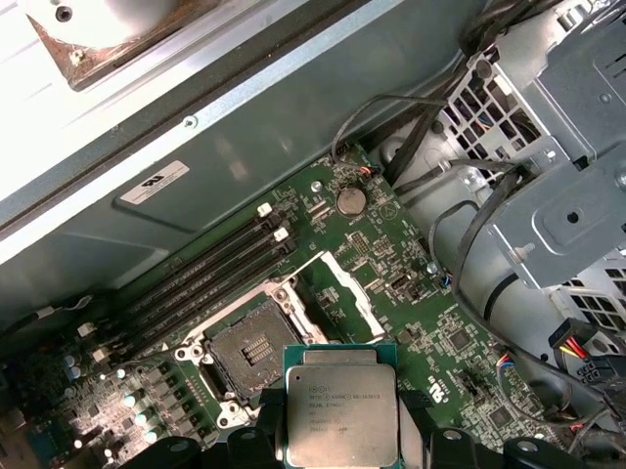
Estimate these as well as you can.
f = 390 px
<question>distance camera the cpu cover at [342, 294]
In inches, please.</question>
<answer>10.8 inches</answer>
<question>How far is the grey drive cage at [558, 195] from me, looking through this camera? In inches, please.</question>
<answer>7.6 inches</answer>
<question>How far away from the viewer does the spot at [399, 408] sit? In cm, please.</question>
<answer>14.1 centimetres</answer>
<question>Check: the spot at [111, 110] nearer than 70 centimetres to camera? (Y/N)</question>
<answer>Y</answer>
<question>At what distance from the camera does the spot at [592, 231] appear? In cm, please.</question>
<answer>19.1 centimetres</answer>
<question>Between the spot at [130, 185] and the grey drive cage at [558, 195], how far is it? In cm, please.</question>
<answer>20.1 centimetres</answer>
